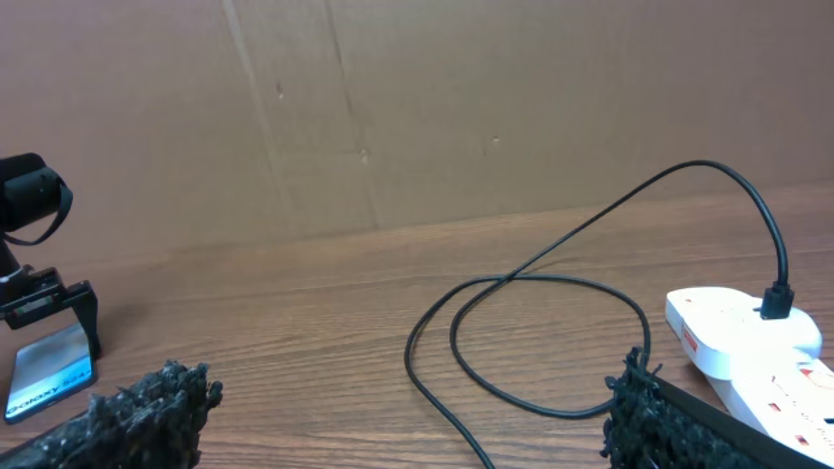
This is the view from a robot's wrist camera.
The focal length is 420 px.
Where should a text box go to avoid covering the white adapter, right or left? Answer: Left.
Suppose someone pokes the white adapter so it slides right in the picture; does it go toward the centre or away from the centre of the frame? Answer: Away from the centre.
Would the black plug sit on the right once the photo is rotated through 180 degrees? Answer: No.
